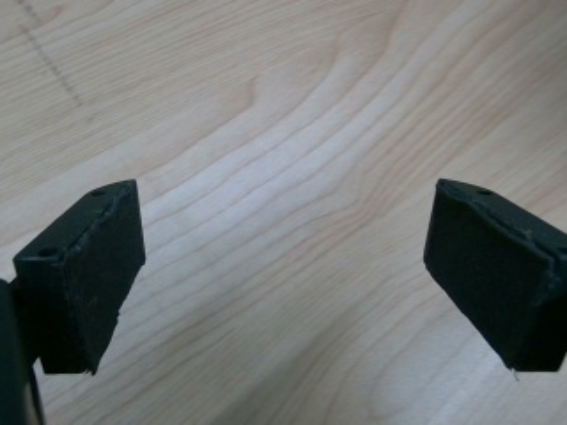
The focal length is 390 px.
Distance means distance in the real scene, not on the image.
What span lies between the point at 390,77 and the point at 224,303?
0.446ft

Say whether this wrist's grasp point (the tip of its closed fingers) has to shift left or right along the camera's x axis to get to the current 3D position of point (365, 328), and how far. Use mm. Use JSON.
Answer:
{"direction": "right", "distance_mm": 25}

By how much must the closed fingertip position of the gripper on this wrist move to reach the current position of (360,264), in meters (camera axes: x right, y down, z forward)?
(0.025, 0.017, 0.030)

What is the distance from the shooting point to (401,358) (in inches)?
5.05

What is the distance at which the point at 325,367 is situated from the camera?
0.405 feet

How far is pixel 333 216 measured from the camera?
15.0cm

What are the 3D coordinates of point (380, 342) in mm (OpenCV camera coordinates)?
(32, 43, 130)

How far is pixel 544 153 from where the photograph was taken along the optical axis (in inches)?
7.07

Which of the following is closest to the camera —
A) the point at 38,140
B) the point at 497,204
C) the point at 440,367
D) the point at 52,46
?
the point at 497,204

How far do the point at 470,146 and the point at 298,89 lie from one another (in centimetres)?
8.1

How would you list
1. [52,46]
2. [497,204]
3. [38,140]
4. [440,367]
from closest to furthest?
[497,204], [440,367], [38,140], [52,46]

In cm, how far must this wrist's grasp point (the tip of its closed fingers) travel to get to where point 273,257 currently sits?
3.1

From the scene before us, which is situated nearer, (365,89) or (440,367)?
(440,367)

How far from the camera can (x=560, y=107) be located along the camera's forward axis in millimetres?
195

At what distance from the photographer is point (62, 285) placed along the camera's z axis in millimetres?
63

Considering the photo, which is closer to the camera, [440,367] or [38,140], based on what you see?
[440,367]

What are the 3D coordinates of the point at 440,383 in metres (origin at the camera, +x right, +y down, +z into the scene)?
(0.050, 0.055, 0.126)

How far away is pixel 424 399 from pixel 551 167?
120 millimetres

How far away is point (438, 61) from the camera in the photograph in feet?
0.66

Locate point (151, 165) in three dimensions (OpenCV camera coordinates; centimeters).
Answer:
(-5.3, -1.9, 15.0)

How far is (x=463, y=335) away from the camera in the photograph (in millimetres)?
135

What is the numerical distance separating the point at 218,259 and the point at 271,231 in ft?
0.07

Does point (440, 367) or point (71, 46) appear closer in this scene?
point (440, 367)

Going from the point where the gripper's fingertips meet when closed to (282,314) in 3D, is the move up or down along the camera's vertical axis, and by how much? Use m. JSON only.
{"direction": "down", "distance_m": 0.032}

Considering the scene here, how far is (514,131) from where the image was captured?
0.18 metres

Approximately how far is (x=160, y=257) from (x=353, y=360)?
7.4 centimetres

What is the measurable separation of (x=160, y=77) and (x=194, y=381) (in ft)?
0.43
